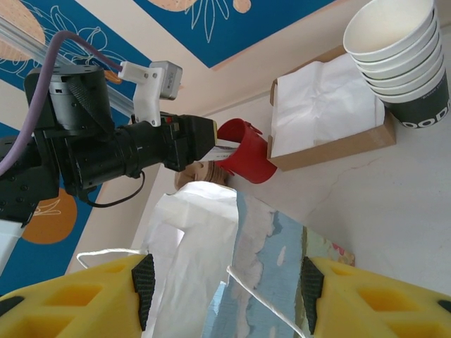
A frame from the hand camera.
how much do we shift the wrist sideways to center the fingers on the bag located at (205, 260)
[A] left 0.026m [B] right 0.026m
[A]
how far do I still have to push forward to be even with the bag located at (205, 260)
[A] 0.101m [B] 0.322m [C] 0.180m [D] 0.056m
[C]
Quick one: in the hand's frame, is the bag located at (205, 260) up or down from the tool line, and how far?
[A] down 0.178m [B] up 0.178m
[A]
